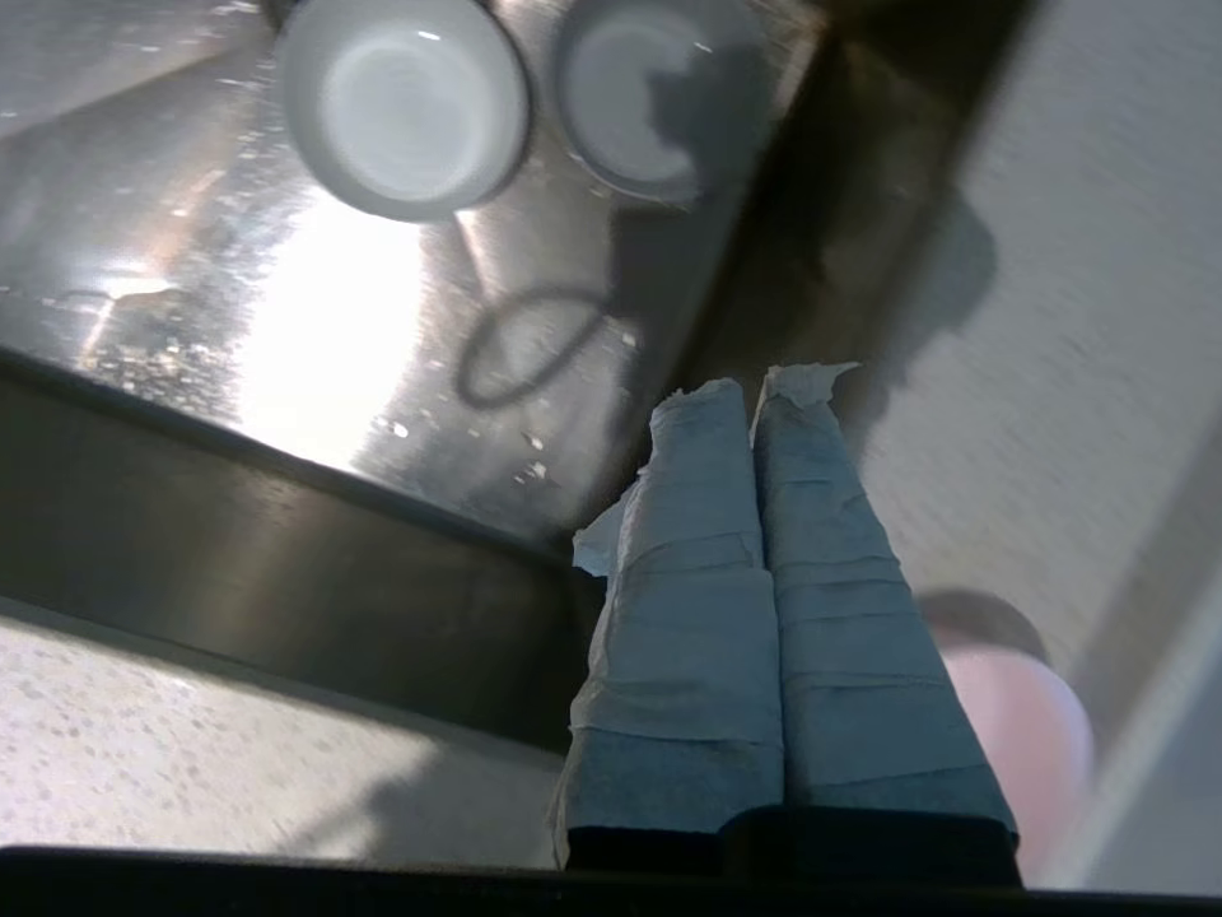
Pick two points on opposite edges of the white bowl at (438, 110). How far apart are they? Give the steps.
Physical size ≈ 13.1 cm
Edges: (284, 110), (527, 110)
Size in the image = 527 - 284 = 243 px
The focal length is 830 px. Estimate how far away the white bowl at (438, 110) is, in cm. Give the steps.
Distance from the camera = focal length × physical size / size in the image = 830 × 13.1 / 243 = 44.7 cm
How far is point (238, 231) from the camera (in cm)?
45.9
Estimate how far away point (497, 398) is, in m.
0.510
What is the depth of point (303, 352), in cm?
48.3
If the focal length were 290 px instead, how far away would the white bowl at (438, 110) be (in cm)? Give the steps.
Distance from the camera = focal length × physical size / size in the image = 290 × 13.1 / 243 = 15.6 cm
